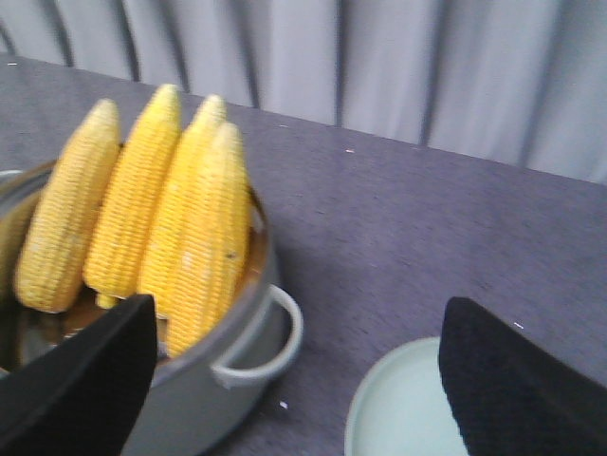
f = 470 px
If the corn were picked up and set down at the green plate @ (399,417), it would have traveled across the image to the right.
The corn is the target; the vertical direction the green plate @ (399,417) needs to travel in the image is up.
